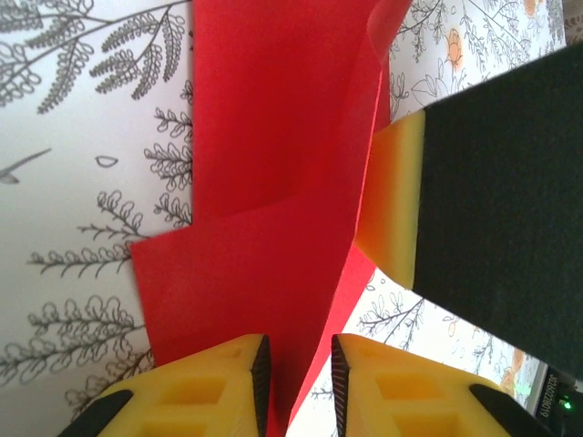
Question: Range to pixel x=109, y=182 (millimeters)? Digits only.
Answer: 77

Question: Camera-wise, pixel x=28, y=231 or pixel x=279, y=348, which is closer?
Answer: pixel x=28, y=231

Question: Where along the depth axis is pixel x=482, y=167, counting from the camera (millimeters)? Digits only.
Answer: 63

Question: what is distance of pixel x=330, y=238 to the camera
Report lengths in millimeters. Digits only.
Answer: 85

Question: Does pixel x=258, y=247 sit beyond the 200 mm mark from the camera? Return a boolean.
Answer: false

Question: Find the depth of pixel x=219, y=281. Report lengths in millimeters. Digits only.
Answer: 89

